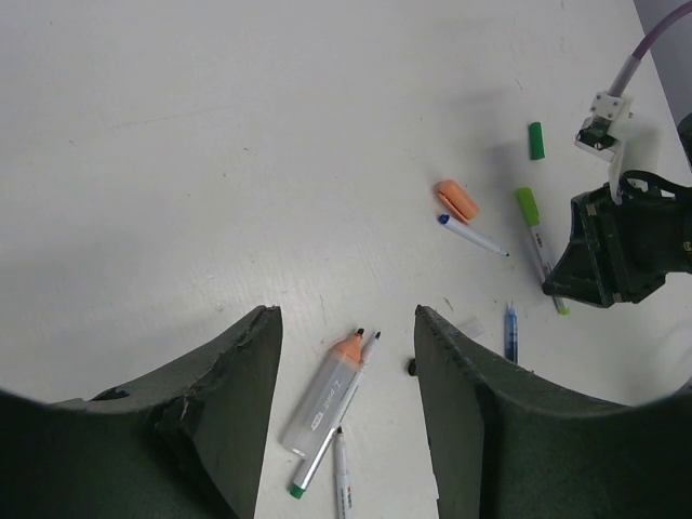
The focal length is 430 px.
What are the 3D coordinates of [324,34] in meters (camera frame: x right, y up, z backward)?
(-0.019, 0.198, -0.363)

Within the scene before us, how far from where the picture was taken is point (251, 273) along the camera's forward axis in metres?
0.310

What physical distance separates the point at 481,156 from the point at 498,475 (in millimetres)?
403

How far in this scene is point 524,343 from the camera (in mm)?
419

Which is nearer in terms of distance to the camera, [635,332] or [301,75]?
[301,75]

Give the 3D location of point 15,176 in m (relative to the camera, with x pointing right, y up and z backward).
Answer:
(-0.201, 0.053, -0.255)

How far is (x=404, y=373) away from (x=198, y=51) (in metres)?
0.300

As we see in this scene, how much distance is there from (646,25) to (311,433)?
2.339 feet

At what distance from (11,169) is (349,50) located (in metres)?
0.271

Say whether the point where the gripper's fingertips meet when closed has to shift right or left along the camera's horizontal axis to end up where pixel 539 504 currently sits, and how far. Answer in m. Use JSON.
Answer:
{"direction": "right", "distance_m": 0.026}

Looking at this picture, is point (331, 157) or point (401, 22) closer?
point (331, 157)

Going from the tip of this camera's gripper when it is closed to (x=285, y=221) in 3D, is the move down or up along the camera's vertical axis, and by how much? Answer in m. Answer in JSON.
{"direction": "up", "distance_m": 0.051}

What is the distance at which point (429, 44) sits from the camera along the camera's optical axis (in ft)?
1.358

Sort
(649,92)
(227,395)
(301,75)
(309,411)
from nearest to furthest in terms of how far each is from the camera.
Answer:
(227,395), (309,411), (301,75), (649,92)

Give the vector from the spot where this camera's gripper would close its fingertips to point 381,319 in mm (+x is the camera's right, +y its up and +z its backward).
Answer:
(29, -28, -202)

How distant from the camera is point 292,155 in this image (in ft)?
1.100

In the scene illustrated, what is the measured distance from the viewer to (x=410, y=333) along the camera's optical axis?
1.190 ft

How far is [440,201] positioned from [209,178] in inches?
8.14

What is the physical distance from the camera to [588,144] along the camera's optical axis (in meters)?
0.344

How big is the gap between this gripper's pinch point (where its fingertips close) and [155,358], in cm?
18.3

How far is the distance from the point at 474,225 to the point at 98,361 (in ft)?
1.078

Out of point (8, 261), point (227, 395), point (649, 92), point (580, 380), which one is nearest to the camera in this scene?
point (227, 395)

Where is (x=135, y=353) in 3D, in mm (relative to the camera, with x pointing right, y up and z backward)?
(-135, -57, -271)

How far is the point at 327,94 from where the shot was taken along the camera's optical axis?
35.6 centimetres

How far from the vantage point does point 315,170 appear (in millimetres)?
343

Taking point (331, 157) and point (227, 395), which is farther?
point (331, 157)

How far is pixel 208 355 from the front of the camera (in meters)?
0.097
